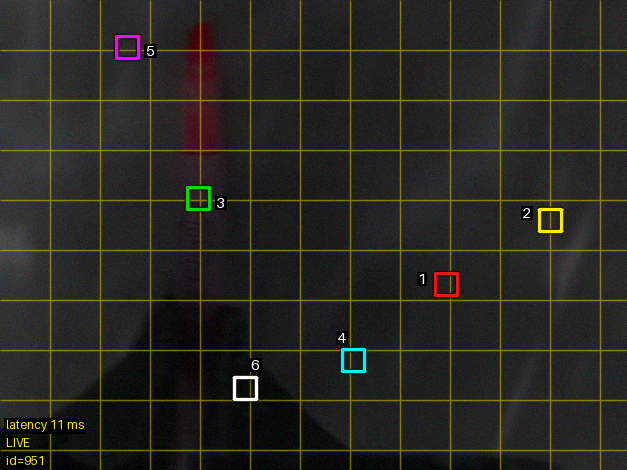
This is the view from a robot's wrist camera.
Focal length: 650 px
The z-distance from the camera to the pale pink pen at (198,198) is 13 centimetres.
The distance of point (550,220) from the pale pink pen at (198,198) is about 9 centimetres.
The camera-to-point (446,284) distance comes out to 17 centimetres.
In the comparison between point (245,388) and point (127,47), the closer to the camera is point (245,388).
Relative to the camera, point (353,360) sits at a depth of 17 centimetres.
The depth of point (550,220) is 17 centimetres.
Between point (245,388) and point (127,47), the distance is 8 centimetres.
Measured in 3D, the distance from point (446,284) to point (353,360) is 3 centimetres.
